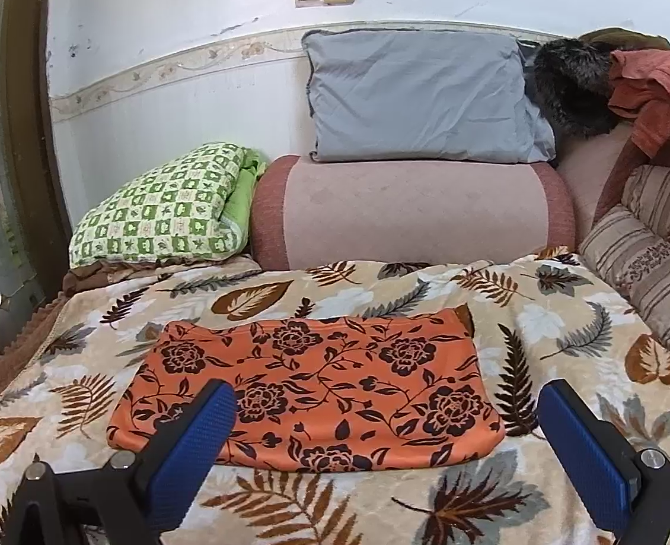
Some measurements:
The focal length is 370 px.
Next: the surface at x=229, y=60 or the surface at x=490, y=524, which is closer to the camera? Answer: The surface at x=490, y=524 is the nearer one.
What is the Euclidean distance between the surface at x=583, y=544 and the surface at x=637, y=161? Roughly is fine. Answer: About 89 centimeters apart.
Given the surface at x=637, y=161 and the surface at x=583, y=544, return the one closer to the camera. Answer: That would be the surface at x=583, y=544.
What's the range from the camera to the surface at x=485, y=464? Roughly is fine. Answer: I'd estimate 35 centimeters.
